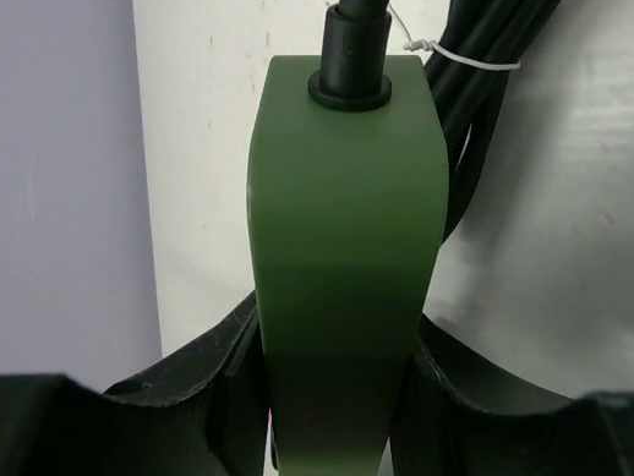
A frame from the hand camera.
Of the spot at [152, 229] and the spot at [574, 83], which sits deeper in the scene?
spot at [152, 229]

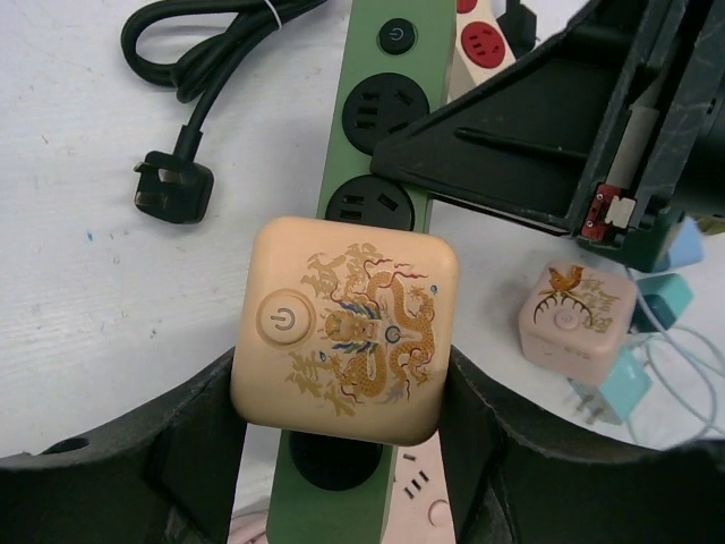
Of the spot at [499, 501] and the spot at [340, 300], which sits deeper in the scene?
spot at [340, 300]

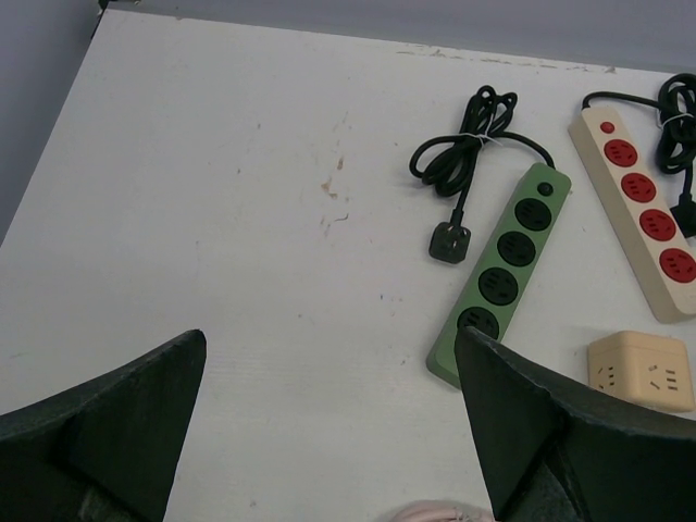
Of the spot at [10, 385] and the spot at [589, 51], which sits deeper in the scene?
spot at [589, 51]

